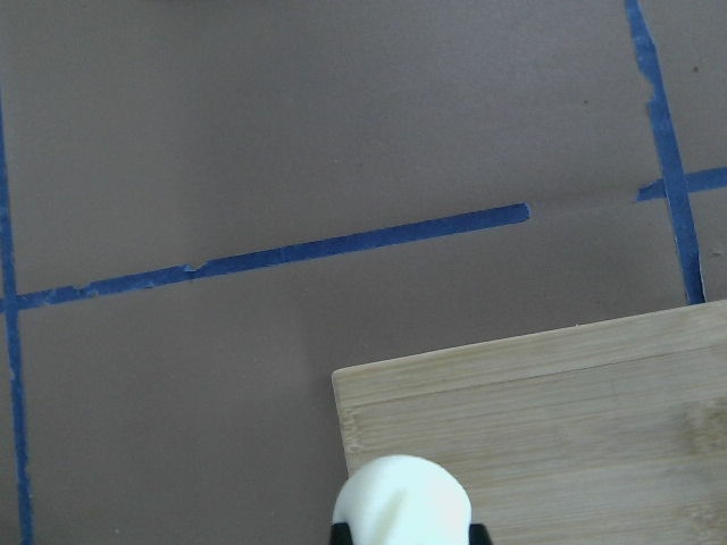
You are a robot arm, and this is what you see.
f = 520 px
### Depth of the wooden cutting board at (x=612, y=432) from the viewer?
9.8 inches

